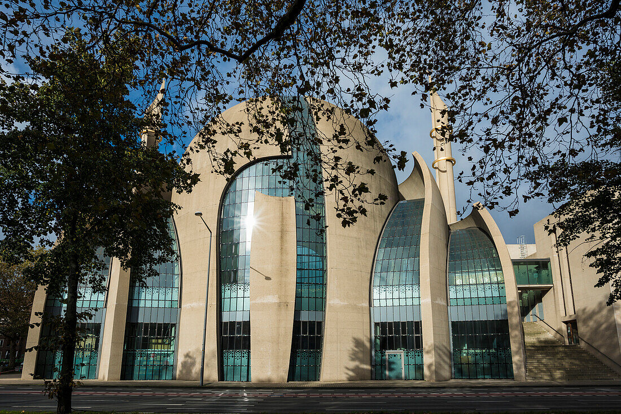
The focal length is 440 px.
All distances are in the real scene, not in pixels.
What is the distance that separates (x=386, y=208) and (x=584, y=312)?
54.9 ft

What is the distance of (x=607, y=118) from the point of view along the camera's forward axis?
1021 centimetres

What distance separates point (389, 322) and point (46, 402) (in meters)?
21.2

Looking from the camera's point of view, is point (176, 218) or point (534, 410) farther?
point (176, 218)

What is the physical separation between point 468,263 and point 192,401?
22616mm

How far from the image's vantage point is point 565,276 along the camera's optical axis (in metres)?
36.3

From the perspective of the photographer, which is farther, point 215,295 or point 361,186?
point 215,295

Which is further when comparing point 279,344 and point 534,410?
point 279,344

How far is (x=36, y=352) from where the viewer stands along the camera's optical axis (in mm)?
32062

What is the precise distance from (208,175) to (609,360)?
32.0 m

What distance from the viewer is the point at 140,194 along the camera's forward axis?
9797 mm

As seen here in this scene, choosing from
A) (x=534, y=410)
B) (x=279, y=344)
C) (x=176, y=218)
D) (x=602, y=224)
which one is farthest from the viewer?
(x=176, y=218)

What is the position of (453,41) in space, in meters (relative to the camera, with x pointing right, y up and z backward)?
(3.27, 3.81, -10.13)

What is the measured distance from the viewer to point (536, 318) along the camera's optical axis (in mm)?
41719

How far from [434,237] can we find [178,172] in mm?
21435

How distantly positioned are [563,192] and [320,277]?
1920 centimetres

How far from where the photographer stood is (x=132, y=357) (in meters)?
31.5

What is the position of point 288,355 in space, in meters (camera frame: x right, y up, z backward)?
(-1.45, -9.67, -28.78)

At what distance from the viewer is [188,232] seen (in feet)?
111

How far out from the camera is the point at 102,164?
14.3 m

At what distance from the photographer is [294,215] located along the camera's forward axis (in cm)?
3112

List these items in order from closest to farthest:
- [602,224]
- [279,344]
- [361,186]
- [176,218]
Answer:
[361,186] → [602,224] → [279,344] → [176,218]

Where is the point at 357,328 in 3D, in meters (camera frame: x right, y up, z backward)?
(3.25, -8.48, -30.77)
